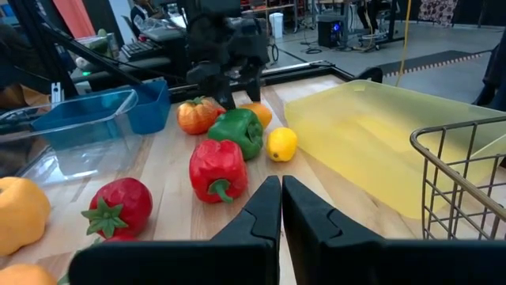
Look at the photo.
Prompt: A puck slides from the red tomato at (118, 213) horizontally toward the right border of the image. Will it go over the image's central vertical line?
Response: yes

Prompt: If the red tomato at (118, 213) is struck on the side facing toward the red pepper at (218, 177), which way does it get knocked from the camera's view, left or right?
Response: left

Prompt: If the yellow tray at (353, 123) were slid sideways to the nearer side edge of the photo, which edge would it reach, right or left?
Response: right

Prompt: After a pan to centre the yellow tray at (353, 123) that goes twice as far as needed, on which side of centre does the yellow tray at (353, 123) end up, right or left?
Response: left

